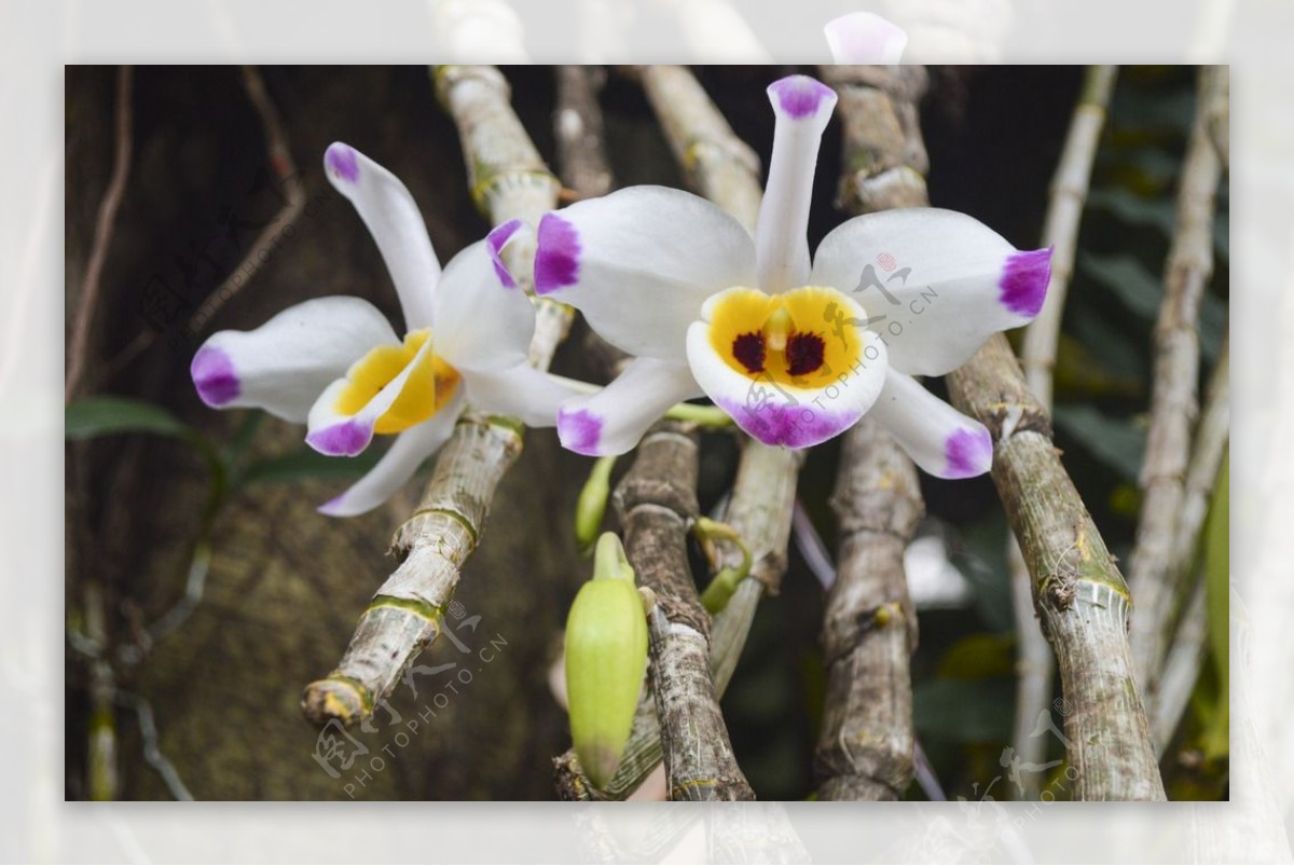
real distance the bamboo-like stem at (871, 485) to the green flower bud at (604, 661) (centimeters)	7
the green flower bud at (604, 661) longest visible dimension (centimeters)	3
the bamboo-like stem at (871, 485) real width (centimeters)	1
